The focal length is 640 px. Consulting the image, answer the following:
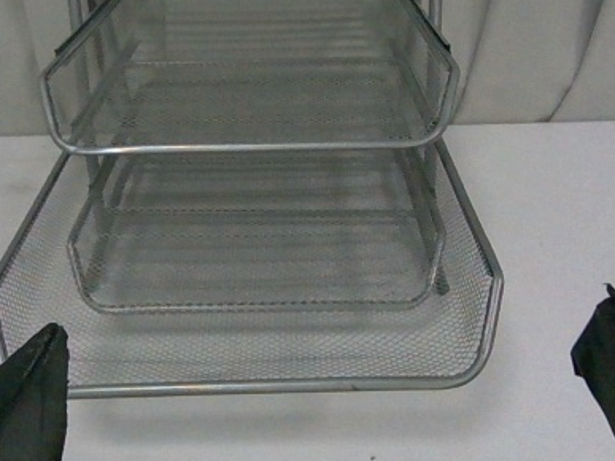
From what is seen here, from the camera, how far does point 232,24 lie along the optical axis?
0.654 m

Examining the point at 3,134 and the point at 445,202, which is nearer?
the point at 445,202

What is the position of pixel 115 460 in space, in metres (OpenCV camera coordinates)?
(-0.116, 0.138, 0.382)

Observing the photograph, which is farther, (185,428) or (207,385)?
(185,428)

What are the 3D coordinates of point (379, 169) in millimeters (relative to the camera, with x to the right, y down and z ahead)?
(73, -64, 661)

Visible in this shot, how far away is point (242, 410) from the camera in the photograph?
41.6 centimetres

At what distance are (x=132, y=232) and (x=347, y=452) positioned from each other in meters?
0.283

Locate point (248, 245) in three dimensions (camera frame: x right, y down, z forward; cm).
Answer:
(-5.2, 1.3, 55.5)

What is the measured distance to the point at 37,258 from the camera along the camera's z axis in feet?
1.126

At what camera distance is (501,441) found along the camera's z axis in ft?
1.323

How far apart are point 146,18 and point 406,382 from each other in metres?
0.487

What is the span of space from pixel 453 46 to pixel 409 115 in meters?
0.279

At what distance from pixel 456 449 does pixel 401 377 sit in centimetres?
11.7

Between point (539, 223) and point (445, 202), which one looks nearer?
point (445, 202)

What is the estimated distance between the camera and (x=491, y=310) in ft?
0.961

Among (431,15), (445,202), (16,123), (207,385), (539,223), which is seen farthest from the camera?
(16,123)

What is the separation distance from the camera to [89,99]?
41.5 centimetres

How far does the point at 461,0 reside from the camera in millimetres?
650

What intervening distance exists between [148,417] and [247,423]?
64 mm

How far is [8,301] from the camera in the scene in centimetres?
30.4

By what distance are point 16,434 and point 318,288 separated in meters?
0.436

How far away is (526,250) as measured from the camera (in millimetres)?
564

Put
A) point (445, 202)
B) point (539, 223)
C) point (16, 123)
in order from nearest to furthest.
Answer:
1. point (445, 202)
2. point (539, 223)
3. point (16, 123)
